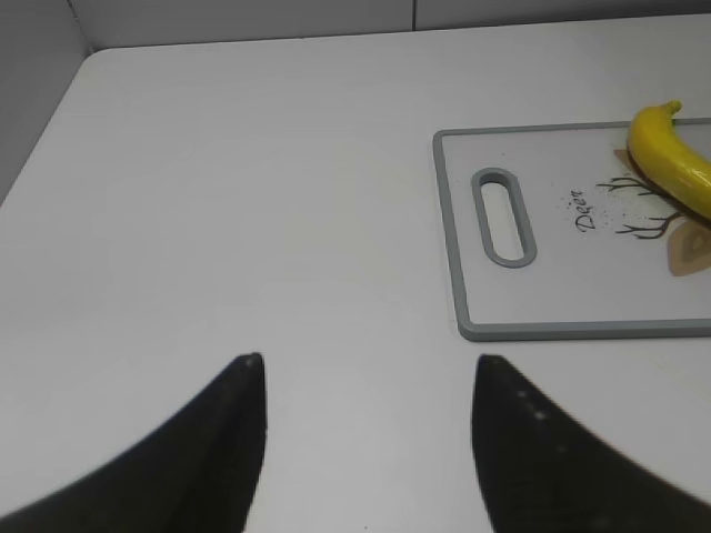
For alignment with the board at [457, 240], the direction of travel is right.
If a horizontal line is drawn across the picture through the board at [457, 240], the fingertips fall below it.
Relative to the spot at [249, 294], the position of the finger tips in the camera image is lower.
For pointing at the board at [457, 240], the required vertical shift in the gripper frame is down.
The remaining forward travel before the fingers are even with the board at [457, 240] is 31 cm.
